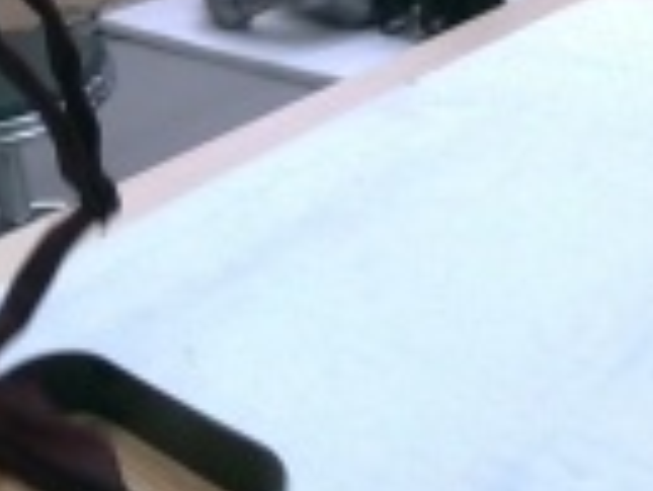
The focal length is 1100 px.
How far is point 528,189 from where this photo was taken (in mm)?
456

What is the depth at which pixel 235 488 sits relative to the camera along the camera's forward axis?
0.938 ft

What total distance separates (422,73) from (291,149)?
15.5 cm

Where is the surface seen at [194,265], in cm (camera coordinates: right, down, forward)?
(-5.1, 0.7, 41.7)

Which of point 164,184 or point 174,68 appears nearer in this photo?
point 164,184

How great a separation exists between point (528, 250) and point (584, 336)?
57mm

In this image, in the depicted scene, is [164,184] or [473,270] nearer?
[473,270]

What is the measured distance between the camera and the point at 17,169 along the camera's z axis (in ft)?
4.594

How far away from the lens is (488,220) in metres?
0.435

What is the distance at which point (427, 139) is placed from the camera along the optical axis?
1.662 feet

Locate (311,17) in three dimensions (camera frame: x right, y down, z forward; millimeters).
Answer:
(-40, -550, 2627)

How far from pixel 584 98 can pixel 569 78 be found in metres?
0.027

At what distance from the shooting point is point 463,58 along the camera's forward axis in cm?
59.6

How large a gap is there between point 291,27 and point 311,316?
7.548ft

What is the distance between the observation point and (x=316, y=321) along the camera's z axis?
0.380 meters

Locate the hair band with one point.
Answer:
(22, 311)

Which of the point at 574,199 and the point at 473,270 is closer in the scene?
the point at 473,270

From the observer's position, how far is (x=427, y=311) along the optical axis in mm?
380
